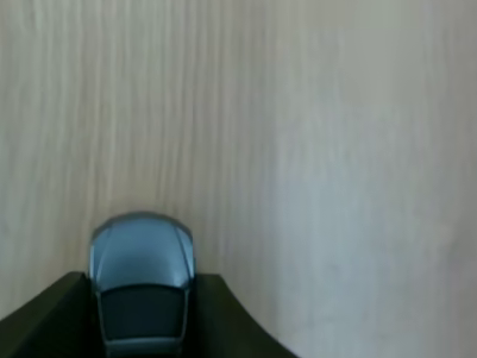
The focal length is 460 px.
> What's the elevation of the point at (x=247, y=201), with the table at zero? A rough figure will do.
About 0.00 m
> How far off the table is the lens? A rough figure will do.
About 0.14 m
